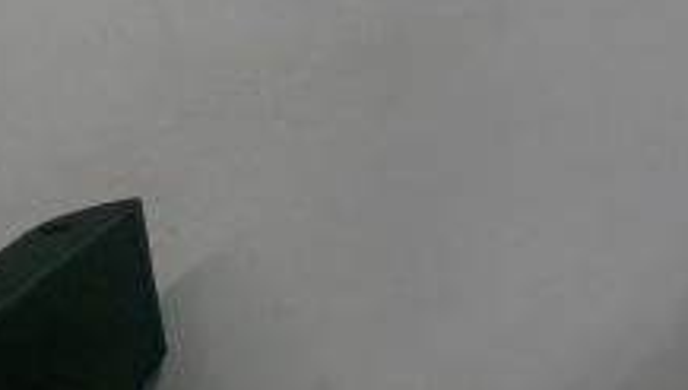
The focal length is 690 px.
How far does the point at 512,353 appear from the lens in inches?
3.70

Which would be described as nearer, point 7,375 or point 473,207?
point 7,375

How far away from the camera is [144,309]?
0.284ft

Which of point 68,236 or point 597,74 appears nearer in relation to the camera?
point 68,236

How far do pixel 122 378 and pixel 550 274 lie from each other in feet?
0.194

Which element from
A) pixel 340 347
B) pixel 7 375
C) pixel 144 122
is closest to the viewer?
pixel 7 375

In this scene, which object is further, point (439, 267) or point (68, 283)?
point (439, 267)

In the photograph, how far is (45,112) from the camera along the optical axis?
12.4 cm

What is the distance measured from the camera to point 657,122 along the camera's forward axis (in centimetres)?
10.9

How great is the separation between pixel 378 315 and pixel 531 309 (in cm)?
2.2

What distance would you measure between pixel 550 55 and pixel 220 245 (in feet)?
0.210

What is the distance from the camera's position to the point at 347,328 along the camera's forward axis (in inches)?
3.89

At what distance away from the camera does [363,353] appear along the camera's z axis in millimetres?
97

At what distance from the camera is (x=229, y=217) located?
110 millimetres

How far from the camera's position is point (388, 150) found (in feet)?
0.369

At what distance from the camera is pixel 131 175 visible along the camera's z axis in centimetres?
11.6

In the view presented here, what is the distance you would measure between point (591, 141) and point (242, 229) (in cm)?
5.7

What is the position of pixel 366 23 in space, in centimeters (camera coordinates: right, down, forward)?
(0.4, -3.0, 12.6)

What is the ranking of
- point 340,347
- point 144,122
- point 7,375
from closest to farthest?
point 7,375 → point 340,347 → point 144,122

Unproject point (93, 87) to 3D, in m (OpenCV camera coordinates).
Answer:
(-0.041, -0.018, 0.125)

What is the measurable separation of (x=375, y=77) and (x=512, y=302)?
1.80 inches

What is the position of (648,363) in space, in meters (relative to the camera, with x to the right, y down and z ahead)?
(0.043, 0.024, 0.091)

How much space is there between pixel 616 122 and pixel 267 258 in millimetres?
61
